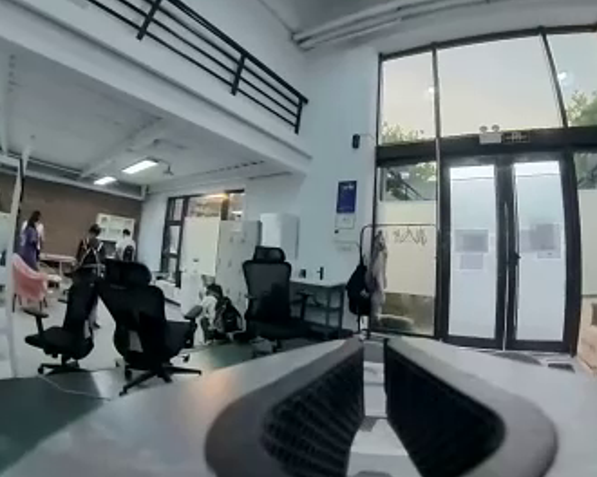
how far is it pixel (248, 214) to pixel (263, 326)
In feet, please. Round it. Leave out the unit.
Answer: 8
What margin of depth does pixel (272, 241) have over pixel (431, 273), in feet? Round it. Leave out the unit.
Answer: 3
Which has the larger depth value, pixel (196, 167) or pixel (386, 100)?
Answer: pixel (196, 167)
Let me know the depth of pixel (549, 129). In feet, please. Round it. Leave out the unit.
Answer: 7
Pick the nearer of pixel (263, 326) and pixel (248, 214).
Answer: pixel (263, 326)
